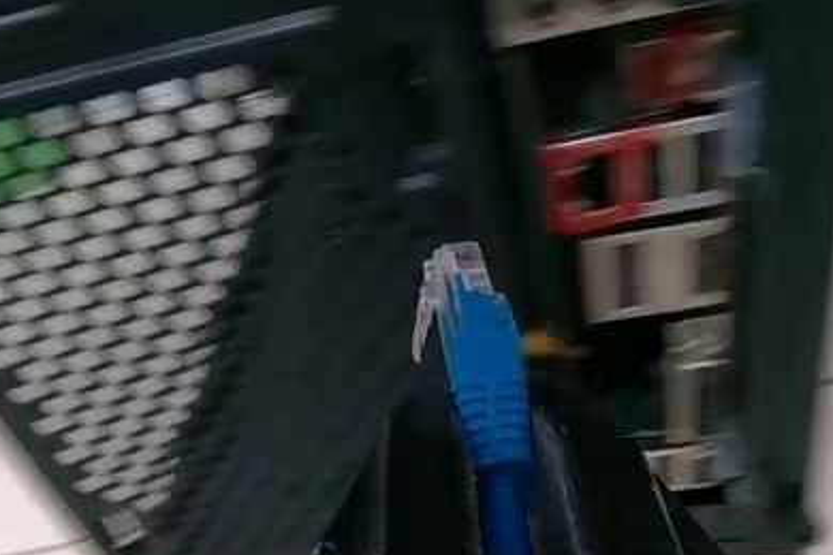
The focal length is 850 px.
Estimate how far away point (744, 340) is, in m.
0.188
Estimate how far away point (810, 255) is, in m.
0.175
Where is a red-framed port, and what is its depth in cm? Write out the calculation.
Pixel: (626, 150)
Edge pixels: (548, 193), (649, 174)
Size in pixels = sqrt((649 - 548)^2 + (193 - 174)^2) = 103 px
Physical size ≈ 2.0 cm
Distance = focal length * physical size / size in pixels = 850 * 2.0 / 103 = 16.5 cm
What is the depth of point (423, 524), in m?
0.067
